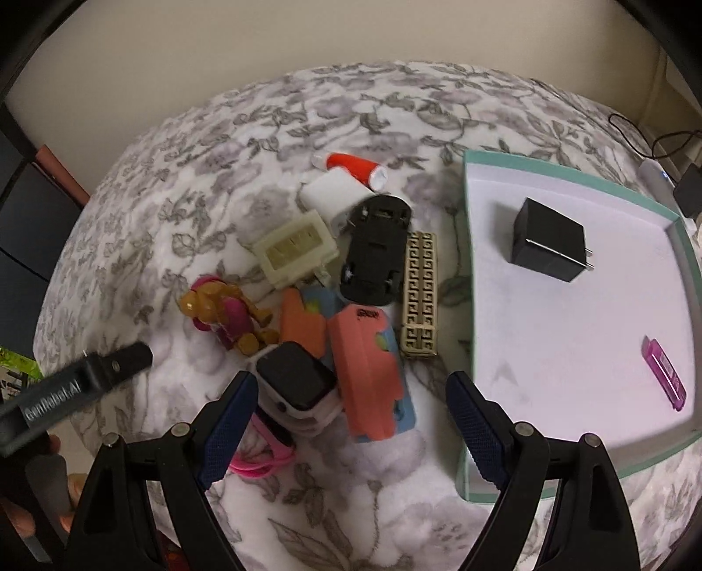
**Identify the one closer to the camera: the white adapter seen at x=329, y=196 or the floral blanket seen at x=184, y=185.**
white adapter

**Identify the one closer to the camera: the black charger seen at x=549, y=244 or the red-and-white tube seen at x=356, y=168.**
black charger

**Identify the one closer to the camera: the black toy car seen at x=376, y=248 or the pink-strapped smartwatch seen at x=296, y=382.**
pink-strapped smartwatch

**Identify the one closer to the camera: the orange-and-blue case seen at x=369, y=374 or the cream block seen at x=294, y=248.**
orange-and-blue case

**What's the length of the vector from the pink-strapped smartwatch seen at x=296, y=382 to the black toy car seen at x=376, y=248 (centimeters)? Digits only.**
8.9

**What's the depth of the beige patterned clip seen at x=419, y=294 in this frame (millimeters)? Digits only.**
153

